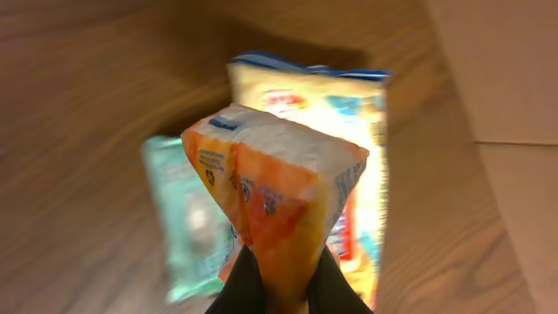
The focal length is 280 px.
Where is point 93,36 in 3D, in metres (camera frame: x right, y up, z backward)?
(-0.131, 0.085, -0.200)

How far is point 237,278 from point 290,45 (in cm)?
22.1

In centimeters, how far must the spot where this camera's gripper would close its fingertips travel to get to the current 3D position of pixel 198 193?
10.9

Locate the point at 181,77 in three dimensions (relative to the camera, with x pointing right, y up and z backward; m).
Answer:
(-0.074, 0.061, -0.220)

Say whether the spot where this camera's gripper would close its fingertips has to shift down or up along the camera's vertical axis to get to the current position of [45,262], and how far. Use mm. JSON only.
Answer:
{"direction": "down", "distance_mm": 39}

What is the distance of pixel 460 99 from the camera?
0.314 meters

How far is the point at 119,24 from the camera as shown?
8.07 inches

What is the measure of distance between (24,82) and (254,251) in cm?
21.2

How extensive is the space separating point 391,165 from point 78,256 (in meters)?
0.280

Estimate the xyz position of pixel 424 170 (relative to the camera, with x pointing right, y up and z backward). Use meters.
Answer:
(0.158, -0.016, -0.301)

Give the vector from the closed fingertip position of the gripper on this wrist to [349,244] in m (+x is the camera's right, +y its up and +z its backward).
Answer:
(0.055, -0.032, -0.118)

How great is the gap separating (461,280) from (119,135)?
38.6cm

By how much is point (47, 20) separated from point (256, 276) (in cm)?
22.9

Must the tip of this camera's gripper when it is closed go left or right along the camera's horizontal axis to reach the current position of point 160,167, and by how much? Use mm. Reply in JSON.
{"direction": "left", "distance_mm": 79}

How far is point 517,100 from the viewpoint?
27.1cm

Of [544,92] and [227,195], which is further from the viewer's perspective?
[544,92]

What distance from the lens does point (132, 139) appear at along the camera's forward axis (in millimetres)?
210

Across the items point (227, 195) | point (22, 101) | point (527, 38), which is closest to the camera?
point (227, 195)

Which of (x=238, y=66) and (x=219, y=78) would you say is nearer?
(x=238, y=66)

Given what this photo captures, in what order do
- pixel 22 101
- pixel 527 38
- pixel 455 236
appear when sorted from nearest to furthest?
pixel 22 101, pixel 527 38, pixel 455 236

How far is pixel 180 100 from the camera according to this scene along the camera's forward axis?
220mm

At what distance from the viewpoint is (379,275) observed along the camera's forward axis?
0.943ft

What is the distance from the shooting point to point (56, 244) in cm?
19.7

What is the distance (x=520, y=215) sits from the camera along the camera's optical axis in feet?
1.073

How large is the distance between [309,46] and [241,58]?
0.082 m

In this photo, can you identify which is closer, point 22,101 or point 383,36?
point 22,101

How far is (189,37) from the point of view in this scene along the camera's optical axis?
0.723 ft
